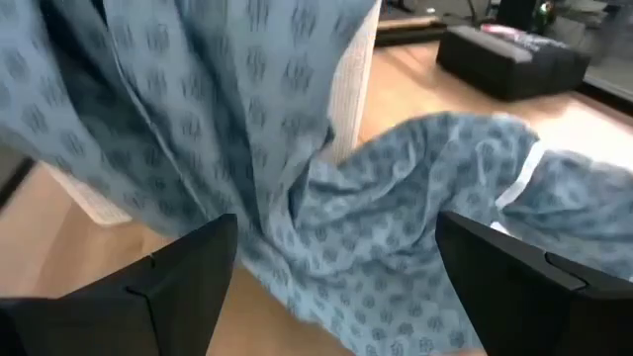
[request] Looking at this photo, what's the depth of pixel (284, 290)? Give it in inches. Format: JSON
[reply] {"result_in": 7.9}
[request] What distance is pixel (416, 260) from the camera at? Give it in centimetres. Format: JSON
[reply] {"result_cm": 22.4}
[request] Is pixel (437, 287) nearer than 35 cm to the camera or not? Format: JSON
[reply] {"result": true}
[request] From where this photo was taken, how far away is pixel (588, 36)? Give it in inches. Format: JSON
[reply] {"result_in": 113.5}
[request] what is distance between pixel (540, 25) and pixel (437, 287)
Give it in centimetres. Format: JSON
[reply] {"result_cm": 373.6}
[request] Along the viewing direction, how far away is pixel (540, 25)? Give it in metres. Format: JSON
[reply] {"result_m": 2.976}
